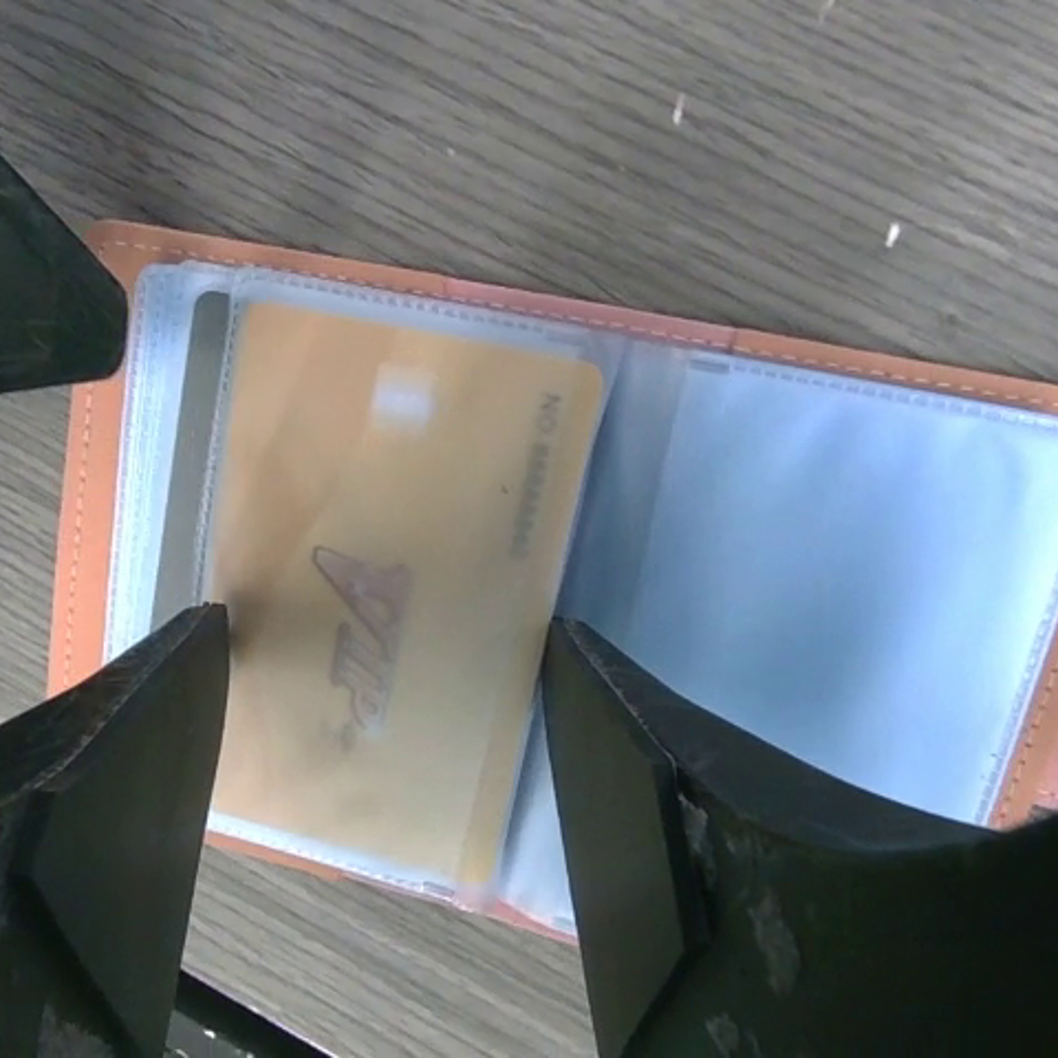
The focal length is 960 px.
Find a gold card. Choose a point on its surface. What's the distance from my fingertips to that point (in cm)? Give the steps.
Where the fingertips would meet: at (375, 640), depth ≈ 14.9 cm
Gold card: at (406, 435), depth ≈ 14.2 cm
Forward = object depth − fingertip depth = 14.2 − 14.9 = -0.7 cm
Right of the fingertips ≈ 0.5 cm
Down from the fingertips ≈ -3.1 cm
Total distance = √(forward² + right² + down²) = √((-0.7)² + 0.5² + (-3.1)²) = 3.2 cm
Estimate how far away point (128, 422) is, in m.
0.158
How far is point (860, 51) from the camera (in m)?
0.129
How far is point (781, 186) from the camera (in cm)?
13.5
